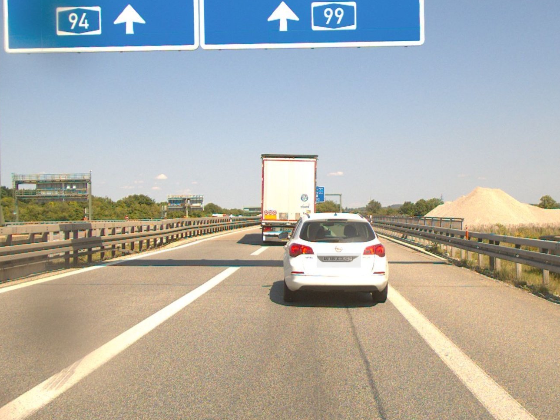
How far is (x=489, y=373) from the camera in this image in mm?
6622

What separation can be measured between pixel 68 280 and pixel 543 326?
413 inches

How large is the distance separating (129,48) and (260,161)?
1537 cm

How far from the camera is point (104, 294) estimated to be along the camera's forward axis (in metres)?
12.9

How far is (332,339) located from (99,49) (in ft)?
36.3

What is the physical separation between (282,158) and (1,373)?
84.5 feet

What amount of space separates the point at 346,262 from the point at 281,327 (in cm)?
186

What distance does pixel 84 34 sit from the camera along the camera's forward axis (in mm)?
16797

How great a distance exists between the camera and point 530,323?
9456 millimetres

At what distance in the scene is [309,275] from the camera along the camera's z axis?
10775mm

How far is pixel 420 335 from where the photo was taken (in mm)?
8664

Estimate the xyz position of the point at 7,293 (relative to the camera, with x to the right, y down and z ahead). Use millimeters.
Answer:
(-5045, 1470, 13235)

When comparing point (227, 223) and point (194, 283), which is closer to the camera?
point (194, 283)

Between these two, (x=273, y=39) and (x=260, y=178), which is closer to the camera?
(x=273, y=39)

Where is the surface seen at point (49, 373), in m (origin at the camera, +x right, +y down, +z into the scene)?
(-2.16, 1.46, 6.70)

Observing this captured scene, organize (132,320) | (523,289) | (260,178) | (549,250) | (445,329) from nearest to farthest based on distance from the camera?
(445,329), (132,320), (523,289), (549,250), (260,178)

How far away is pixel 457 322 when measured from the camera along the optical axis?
9554 millimetres

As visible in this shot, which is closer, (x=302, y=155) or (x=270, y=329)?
(x=270, y=329)

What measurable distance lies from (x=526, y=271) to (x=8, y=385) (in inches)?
538

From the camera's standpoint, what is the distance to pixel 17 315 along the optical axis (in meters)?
10.5

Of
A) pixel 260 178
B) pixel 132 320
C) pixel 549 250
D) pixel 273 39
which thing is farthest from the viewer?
pixel 260 178

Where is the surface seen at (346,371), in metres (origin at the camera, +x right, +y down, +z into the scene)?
(0.64, 1.48, 6.74)

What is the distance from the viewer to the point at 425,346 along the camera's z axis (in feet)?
26.2
